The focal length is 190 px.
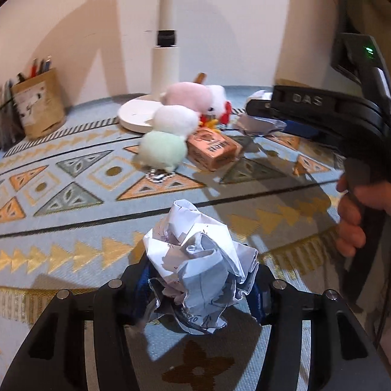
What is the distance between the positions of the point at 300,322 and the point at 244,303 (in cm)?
6.3

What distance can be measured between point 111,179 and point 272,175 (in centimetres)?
17.5

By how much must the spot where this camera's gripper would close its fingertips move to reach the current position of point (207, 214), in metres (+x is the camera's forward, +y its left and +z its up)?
(0.025, -0.009, 0.023)

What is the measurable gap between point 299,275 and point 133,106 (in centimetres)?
31.9

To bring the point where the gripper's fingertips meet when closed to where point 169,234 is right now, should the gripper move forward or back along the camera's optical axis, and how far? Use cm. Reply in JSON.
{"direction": "back", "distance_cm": 3.4}

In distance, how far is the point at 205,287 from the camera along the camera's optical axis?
0.076m

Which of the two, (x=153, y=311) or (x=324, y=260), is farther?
(x=324, y=260)

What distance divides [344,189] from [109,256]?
0.619ft

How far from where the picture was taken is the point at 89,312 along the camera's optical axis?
0.060 metres

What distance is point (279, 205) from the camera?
0.548ft

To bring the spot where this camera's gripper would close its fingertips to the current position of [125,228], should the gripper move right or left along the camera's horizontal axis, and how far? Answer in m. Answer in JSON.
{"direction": "left", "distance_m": 0.057}

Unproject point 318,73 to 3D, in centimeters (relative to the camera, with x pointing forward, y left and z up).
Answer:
(35.6, -34.8, 35.1)

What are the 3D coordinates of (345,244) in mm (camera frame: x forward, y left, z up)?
(105, -116, -37)

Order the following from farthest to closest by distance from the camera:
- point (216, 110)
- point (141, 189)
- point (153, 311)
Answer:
point (216, 110) > point (141, 189) > point (153, 311)

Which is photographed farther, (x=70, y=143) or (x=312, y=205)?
(x=70, y=143)

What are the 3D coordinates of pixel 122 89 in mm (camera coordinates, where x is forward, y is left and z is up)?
(313, 148, 217)

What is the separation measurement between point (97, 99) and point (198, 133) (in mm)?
263

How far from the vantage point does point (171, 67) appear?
0.800 ft

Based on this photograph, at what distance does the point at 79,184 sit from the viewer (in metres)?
0.169

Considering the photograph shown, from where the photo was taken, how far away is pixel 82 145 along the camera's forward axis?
219 mm

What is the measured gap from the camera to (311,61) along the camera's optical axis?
32.7 cm

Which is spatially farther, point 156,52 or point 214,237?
point 156,52

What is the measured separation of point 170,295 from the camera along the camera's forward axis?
84 millimetres

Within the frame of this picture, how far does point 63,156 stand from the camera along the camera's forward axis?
0.203m

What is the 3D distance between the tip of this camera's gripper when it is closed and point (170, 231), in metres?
0.044

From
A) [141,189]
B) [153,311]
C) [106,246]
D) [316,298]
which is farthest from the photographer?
[141,189]

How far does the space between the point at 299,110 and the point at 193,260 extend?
10.8 centimetres
